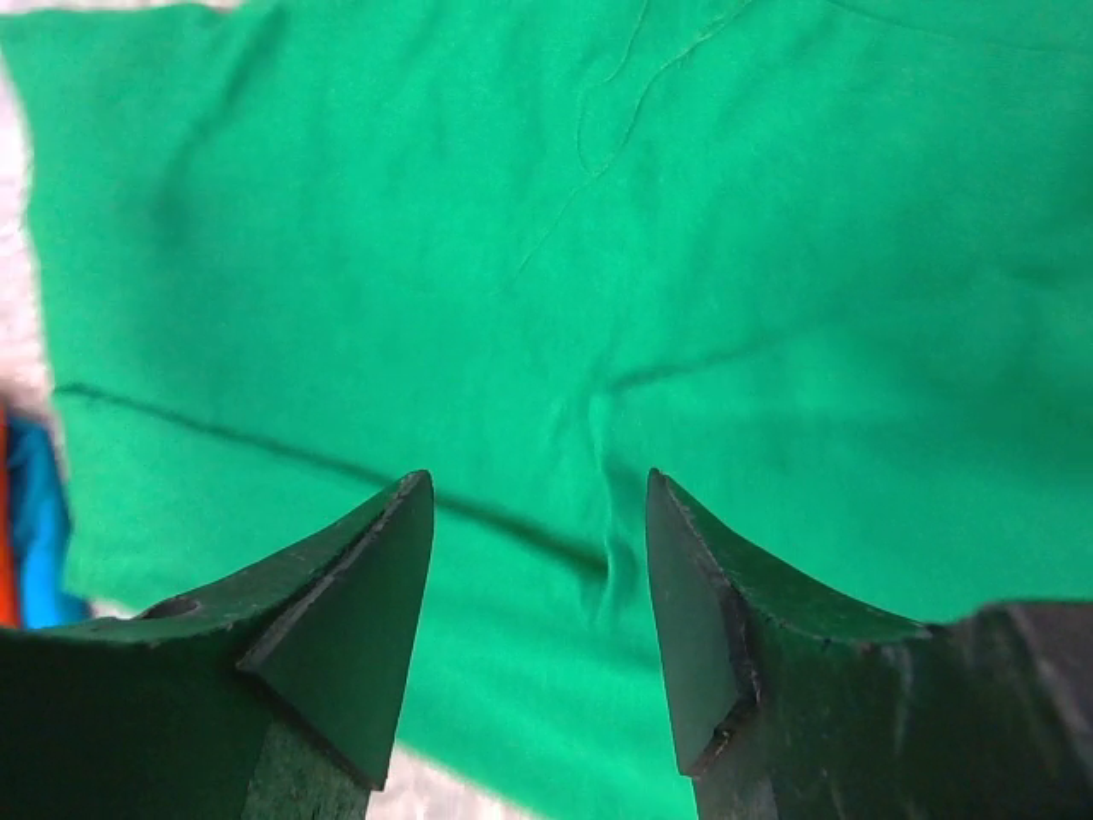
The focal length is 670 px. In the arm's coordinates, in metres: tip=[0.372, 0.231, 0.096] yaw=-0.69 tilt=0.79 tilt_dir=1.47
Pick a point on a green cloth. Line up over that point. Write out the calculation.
Green cloth: at (537, 251)
Where the gripper would land: (670, 411)
Offset right in the image ≈ -0.049 m
Offset up in the image ≈ 0.049 m
Image right, in the arm's axes = (cos(yaw), sin(yaw)) = (cos(-0.69), sin(-0.69)) = (0.771, -0.637)
Image up, in the arm's axes = (-sin(yaw), cos(yaw)) = (0.637, 0.771)
Move = offset right × image right + offset up × image up = -0.049 × (0.771, -0.637) + 0.049 × (0.637, 0.771) = (-0.007, 0.069) m
New position = tip + move = (0.372, 0.231) + (-0.007, 0.069) = (0.365, 0.300) m
Length of the move = √((-0.007)² + 0.069²) = 0.069 m
Lined up to begin with (within 0.02 m)? 0.069 ≥ 0.02, so no
